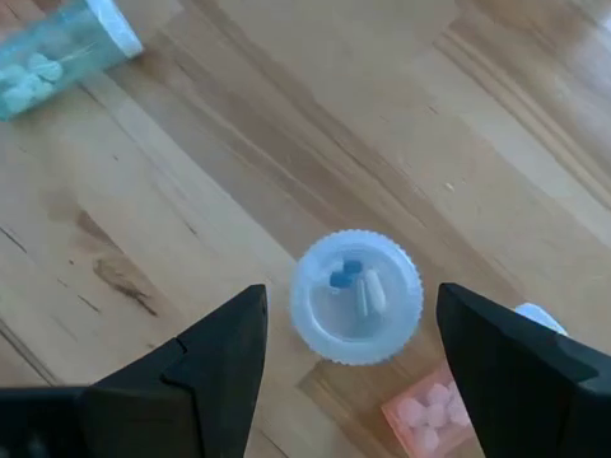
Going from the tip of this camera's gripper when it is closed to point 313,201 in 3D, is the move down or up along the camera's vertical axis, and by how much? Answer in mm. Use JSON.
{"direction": "up", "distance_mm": 29}

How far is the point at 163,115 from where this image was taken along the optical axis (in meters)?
0.169

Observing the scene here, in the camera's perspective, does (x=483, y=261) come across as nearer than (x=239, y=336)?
No

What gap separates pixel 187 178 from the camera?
0.164m

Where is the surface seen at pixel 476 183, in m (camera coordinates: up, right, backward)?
(0.018, 0.068, -0.161)

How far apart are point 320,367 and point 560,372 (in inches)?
3.97

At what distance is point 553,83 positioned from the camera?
16.7 cm

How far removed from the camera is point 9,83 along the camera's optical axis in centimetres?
15.9

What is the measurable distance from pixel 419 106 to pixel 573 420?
0.443 feet

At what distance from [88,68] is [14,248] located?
0.076 meters

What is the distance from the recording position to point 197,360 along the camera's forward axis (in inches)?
2.62

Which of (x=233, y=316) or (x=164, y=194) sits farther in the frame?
(x=164, y=194)

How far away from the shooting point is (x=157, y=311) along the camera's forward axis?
15.6 cm

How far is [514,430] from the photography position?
71 mm

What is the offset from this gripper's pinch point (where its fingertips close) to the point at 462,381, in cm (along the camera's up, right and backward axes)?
(-1.5, 2.0, 1.8)

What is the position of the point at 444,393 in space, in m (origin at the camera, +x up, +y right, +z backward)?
(-0.060, 0.051, -0.148)

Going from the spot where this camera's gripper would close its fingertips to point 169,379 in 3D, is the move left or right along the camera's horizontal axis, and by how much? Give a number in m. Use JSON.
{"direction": "left", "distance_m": 0.034}

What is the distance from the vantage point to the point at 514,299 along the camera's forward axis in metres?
0.153

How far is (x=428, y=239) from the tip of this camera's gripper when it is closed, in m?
0.061

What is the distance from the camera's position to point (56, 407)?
1.40 inches

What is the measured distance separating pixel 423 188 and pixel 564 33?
0.094 meters

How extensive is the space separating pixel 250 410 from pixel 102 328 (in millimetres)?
92

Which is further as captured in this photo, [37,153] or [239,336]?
[37,153]

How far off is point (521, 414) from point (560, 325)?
0.101 metres

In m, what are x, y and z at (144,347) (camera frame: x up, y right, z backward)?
(-0.044, -0.059, -0.154)
